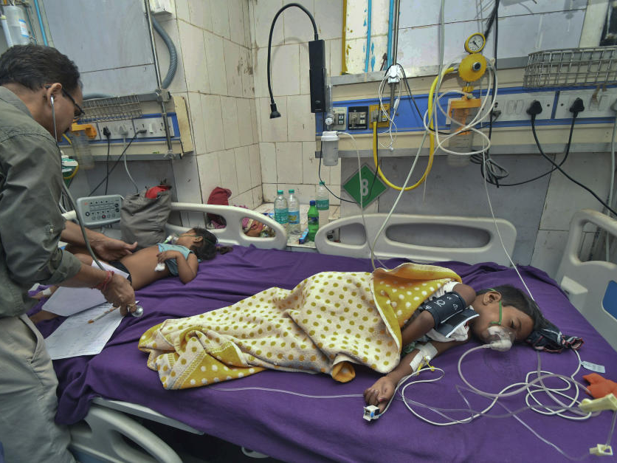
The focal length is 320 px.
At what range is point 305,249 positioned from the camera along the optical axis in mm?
2199

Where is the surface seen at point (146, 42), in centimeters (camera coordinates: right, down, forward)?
(-103, -121, 203)

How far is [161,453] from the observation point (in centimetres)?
110

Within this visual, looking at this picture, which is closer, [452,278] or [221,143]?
[452,278]

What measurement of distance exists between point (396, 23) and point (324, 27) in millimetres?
1187

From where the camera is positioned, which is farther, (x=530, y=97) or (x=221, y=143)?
(x=221, y=143)

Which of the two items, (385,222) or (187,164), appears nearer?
(385,222)

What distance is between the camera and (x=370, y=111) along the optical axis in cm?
174

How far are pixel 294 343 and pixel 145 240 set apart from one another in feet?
4.69

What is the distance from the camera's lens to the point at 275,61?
285cm

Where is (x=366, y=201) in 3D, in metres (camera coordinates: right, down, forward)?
(0.37, -0.19, 2.02)

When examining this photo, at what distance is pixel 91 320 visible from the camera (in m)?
1.49

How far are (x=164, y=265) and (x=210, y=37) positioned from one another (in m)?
1.67

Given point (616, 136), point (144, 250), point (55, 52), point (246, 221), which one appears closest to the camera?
point (55, 52)

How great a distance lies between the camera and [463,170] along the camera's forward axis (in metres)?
1.83

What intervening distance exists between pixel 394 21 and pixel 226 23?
1470mm

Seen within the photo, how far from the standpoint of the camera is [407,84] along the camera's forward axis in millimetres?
1646

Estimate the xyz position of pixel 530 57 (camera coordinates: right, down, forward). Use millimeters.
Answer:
(1020, -801, 1460)

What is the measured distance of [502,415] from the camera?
0.96 m

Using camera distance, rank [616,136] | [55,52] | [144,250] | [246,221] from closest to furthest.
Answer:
1. [55,52]
2. [616,136]
3. [144,250]
4. [246,221]

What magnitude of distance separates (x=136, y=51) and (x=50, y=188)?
1.55 m

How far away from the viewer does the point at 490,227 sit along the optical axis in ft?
5.96

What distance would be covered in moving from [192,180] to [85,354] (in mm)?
1342
